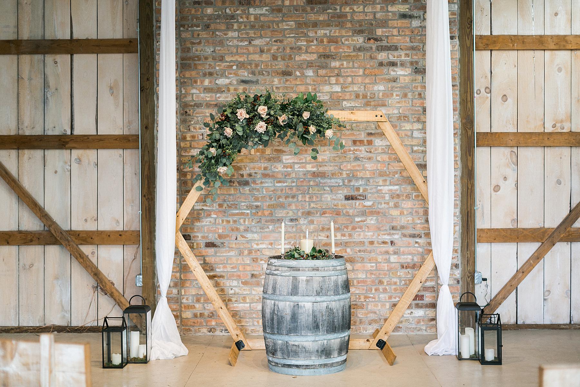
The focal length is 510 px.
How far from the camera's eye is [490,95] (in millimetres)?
4703

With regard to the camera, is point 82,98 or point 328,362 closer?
point 328,362

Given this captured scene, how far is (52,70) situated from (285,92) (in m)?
2.17

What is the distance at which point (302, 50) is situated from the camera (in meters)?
4.51

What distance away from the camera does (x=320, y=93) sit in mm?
4508

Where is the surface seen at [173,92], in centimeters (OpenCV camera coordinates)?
(-89, -77, 395)

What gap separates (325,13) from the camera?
451cm

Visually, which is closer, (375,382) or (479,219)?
(375,382)

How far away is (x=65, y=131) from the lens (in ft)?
15.4

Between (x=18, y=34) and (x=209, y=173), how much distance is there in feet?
7.96

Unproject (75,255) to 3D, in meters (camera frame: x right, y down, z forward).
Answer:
(-1.91, 0.55, 4.58)

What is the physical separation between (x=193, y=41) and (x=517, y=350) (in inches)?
145

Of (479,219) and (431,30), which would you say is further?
(479,219)

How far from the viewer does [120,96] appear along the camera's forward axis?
185 inches

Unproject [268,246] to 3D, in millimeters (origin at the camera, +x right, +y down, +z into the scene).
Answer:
(-191, 462, 4508)

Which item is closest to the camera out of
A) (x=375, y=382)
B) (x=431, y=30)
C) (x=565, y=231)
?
(x=375, y=382)

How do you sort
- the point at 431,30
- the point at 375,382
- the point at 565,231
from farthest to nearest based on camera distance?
the point at 565,231 > the point at 431,30 > the point at 375,382

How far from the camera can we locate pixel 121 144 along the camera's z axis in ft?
15.3

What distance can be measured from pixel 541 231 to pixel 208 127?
121 inches

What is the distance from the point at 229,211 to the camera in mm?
4516

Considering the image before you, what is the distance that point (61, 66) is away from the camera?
471 cm

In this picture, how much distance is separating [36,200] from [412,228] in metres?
3.40

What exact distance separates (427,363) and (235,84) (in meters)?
2.75
